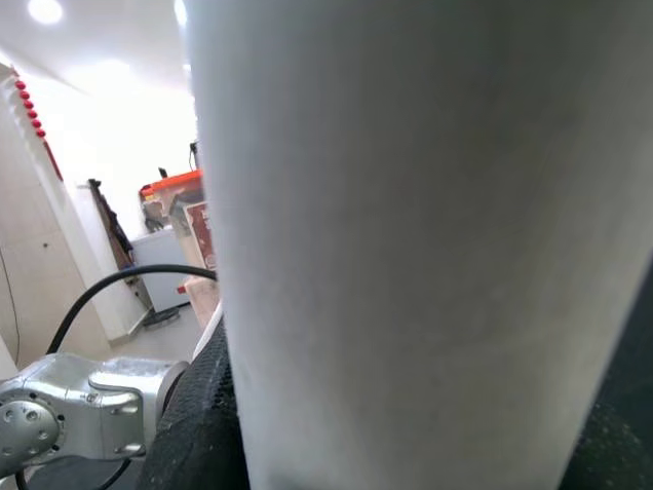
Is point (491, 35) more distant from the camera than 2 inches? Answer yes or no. no
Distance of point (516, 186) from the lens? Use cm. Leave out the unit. 4.4
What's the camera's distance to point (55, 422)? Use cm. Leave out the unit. 24.9
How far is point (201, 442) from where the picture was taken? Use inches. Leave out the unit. 2.4
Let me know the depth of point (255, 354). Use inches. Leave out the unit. 2.4
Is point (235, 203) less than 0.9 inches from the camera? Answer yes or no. no
